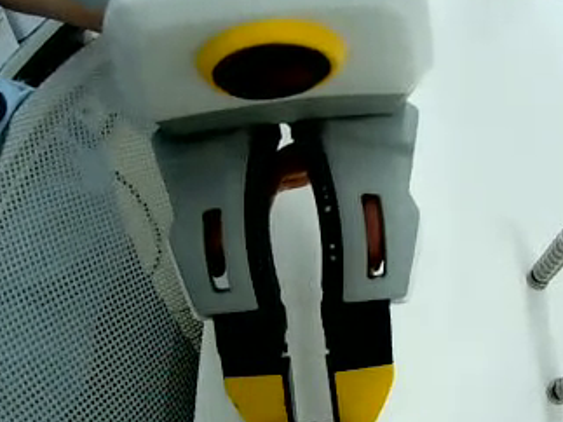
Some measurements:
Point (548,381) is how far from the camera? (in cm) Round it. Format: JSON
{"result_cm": 16}

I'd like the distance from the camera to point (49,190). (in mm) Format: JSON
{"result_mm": 213}

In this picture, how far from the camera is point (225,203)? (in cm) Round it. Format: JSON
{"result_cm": 12}

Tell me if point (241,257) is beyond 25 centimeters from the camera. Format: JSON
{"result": false}

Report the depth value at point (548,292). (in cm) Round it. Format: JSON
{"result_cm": 20}

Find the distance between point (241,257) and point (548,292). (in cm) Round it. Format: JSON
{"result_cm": 21}

